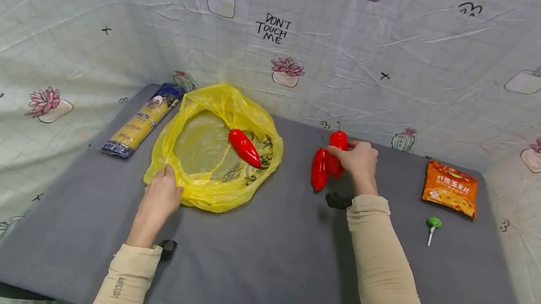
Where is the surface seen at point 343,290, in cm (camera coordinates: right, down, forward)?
(14.4, 30.3, 50.3)

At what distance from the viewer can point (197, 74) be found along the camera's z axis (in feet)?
2.334

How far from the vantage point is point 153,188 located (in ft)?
1.475

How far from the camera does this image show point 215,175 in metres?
0.611

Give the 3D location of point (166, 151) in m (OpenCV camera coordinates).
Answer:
(-0.243, -0.001, 0.603)

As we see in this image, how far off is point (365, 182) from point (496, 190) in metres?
0.454

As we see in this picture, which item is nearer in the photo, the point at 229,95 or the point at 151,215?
the point at 151,215

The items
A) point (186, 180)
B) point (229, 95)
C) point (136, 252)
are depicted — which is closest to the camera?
point (136, 252)

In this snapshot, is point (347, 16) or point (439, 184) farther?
point (439, 184)

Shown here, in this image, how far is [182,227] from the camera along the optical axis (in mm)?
518

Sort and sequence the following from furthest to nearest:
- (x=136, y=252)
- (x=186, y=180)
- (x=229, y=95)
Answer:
(x=229, y=95)
(x=186, y=180)
(x=136, y=252)

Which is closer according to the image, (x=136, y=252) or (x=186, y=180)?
(x=136, y=252)

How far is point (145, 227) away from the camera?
393 millimetres

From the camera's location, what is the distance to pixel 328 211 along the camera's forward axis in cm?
60.6

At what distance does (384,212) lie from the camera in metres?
0.444

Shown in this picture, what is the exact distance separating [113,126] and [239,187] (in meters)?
0.395

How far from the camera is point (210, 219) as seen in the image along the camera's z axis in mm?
541

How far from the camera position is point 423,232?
603mm

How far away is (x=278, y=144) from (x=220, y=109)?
20.7 cm

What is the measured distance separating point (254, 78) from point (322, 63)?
183 millimetres

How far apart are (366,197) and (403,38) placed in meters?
0.347

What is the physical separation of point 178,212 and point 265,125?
312 millimetres

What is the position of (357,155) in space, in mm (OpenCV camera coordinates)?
(170, 9, 519)
